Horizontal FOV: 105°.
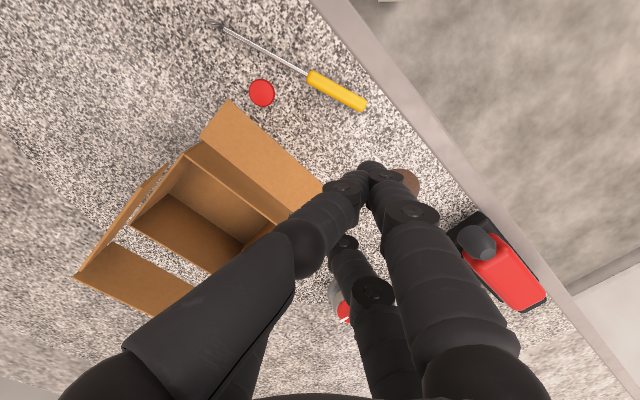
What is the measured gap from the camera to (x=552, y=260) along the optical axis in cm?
173.8

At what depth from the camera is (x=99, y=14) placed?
0.30 meters

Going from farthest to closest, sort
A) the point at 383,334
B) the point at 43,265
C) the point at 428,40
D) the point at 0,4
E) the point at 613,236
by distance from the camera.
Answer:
the point at 613,236 > the point at 428,40 > the point at 43,265 > the point at 0,4 > the point at 383,334

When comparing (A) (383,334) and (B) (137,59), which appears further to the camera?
(B) (137,59)

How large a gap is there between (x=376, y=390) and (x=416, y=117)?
36.3 cm

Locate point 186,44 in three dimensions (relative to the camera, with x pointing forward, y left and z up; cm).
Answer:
(31.5, 17.1, 19.9)

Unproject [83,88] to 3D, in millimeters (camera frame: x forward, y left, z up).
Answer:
(334, 322, 152)

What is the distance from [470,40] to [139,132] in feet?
4.45

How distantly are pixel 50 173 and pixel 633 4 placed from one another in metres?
2.07

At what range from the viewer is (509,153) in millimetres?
1362

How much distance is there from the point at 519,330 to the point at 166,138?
86.9 centimetres

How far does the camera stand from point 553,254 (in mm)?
1713

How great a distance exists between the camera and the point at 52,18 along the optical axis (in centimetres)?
29.8

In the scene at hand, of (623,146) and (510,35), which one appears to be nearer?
(510,35)

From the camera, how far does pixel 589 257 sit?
173.6 cm

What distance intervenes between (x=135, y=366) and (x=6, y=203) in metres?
0.62

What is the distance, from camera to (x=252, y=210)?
0.43 metres

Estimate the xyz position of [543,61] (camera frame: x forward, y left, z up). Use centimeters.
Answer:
(115.7, -105.3, 65.3)

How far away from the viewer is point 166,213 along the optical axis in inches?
14.76

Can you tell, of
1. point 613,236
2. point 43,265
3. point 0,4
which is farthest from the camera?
point 613,236

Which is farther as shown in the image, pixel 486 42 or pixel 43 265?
pixel 486 42

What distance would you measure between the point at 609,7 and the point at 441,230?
1789mm

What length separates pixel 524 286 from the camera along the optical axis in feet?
1.34
